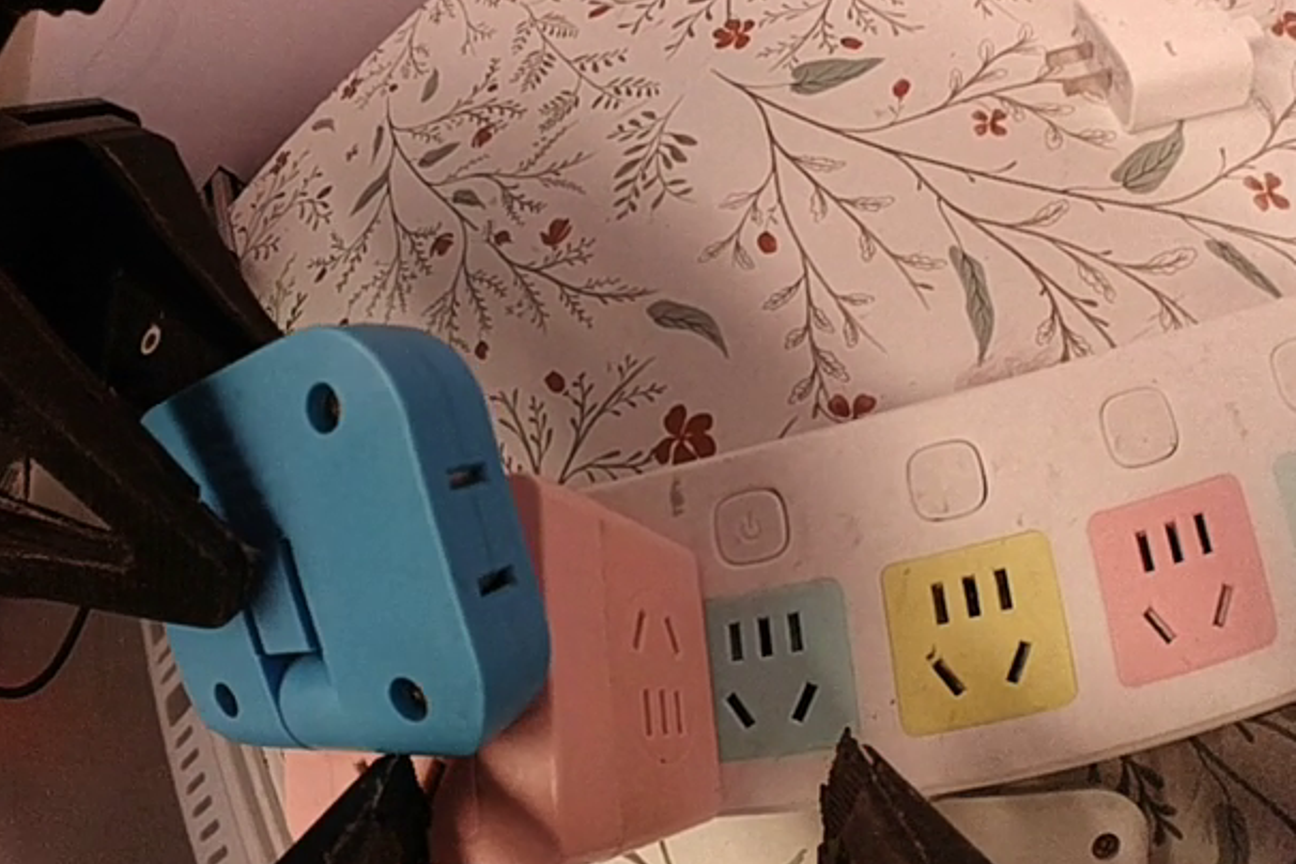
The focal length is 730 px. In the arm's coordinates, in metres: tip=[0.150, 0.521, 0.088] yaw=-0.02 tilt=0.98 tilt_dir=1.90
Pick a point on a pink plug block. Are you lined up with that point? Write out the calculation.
Pink plug block: pixel (604, 768)
Where the gripper would land if it went straight down: (624, 790)
Gap right in the picture ~ -0.003 m
Gap up in the picture ~ 0.003 m
Picture right, in the arm's axes = (cos(yaw), sin(yaw)) = (cos(-0.02), sin(-0.02)) = (1.000, -0.020)
Picture up, in the arm's axes = (-sin(yaw), cos(yaw)) = (0.020, 1.000)
Move = gap right * picture right + gap up * picture up = -0.003 * (1.000, -0.020) + 0.003 * (0.020, 1.000) = (-0.003, 0.003) m
Target = tip + move = (0.150, 0.521) + (-0.003, 0.003) = (0.147, 0.524) m
Length of the move = sqrt((-0.003)**2 + 0.003**2) = 0.004 m
Lined up (within 0.02 m)? 0.004 < 0.02, so yes
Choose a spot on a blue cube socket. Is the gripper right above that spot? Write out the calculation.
Blue cube socket: pixel (390, 634)
Where the gripper would land if it went straight down: (624, 790)
Gap right in the picture ~ -0.012 m
Gap up in the picture ~ 0.019 m
Picture right, in the arm's axes = (cos(yaw), sin(yaw)) = (cos(-0.02), sin(-0.02)) = (1.000, -0.020)
Picture up, in the arm's axes = (-sin(yaw), cos(yaw)) = (0.020, 1.000)
Move = gap right * picture right + gap up * picture up = -0.012 * (1.000, -0.020) + 0.019 * (0.020, 1.000) = (-0.012, 0.019) m
Target = tip + move = (0.150, 0.521) + (-0.012, 0.019) = (0.138, 0.540) m
Length of the move = sqrt((-0.012)**2 + 0.019**2) = 0.022 m
Lined up (within 0.02 m)? 0.022 >= 0.02, so no
